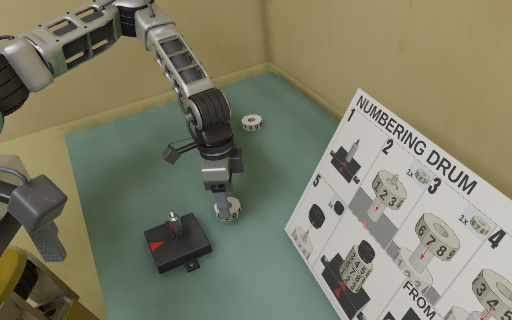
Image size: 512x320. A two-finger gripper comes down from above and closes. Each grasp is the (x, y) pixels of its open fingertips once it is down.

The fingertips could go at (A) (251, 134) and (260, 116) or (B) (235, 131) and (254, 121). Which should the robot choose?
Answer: A

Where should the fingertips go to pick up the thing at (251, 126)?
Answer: [[238, 126], [266, 123]]

